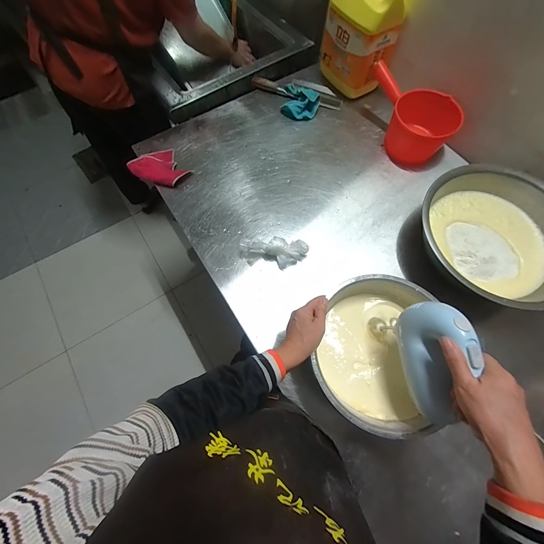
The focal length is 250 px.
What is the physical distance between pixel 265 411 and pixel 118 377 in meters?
1.218

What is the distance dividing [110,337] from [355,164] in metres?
1.384

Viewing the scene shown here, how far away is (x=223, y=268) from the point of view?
60.7cm

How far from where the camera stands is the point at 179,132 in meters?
0.775

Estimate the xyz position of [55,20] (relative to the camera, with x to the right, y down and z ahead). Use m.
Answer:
(-0.631, -0.734, 0.719)

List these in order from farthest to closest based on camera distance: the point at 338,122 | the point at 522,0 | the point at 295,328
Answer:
the point at 338,122 > the point at 522,0 > the point at 295,328

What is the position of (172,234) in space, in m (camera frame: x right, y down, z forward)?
(-0.573, -0.215, 1.420)

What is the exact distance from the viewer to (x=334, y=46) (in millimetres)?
738

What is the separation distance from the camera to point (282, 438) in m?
0.335

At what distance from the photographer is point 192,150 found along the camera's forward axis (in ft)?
2.441

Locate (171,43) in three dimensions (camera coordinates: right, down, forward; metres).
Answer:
(-0.413, -0.938, 1.008)

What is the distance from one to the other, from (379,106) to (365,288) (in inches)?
25.56

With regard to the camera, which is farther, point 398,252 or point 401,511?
point 398,252

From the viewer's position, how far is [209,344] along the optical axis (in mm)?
1315

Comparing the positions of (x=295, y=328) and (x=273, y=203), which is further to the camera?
(x=273, y=203)

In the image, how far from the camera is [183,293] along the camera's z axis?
4.481ft

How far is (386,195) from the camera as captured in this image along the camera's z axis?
0.681 m

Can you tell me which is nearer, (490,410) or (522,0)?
(490,410)

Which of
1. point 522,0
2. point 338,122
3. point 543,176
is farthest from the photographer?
point 338,122

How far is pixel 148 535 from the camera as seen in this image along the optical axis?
0.545 ft

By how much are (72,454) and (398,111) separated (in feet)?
3.046

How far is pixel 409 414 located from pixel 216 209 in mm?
622

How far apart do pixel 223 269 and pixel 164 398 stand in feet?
1.112
